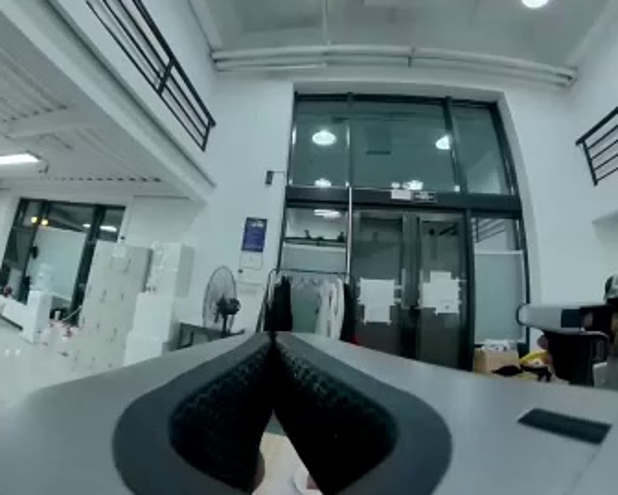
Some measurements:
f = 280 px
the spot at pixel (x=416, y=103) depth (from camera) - 15 feet.
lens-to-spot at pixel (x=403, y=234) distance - 13 feet.
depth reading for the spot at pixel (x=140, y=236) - 12 feet.
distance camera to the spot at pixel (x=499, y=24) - 12 feet.
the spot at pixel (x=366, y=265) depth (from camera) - 13 feet.
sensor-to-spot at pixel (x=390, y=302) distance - 13 feet.
